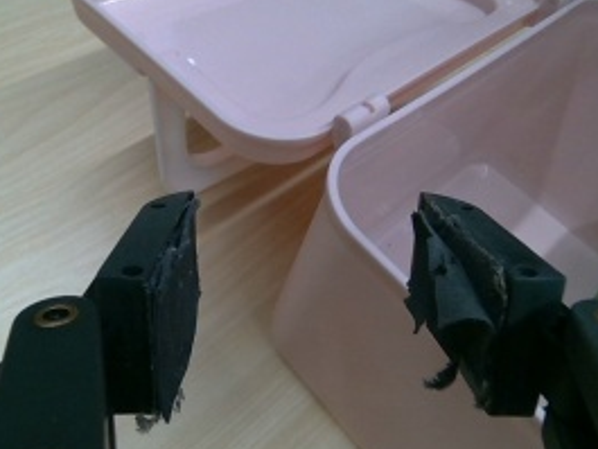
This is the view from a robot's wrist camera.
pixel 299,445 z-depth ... 22.7 cm.
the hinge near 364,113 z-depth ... 16.0 cm.
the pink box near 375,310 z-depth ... 15.9 cm.
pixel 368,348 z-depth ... 17.6 cm.
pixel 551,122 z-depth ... 30.1 cm.
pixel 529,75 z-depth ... 26.3 cm.
